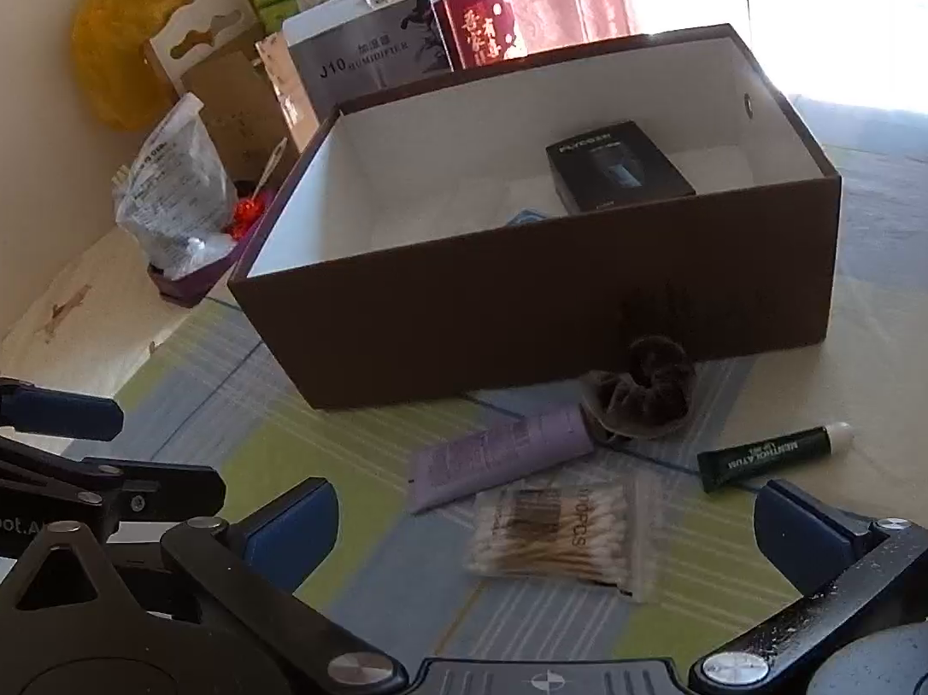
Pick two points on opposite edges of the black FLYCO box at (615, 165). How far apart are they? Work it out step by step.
Actual size: about 8.6 cm
Edge pixels: (553, 175), (665, 157)
Size in the image = sqrt((665 - 553)^2 + (175 - 157)^2) = 113 px
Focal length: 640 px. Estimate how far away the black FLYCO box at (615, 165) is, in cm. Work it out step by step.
Distance = focal length * actual size / size in the image = 640 * 8.6 / 113 = 48.7 cm
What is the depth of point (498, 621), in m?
0.288
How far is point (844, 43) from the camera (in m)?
1.429
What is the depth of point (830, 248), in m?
0.312
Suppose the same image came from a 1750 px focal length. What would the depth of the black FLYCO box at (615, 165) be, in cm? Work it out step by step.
Distance = focal length * actual size / size in the image = 1750 * 8.6 / 113 = 133.2 cm
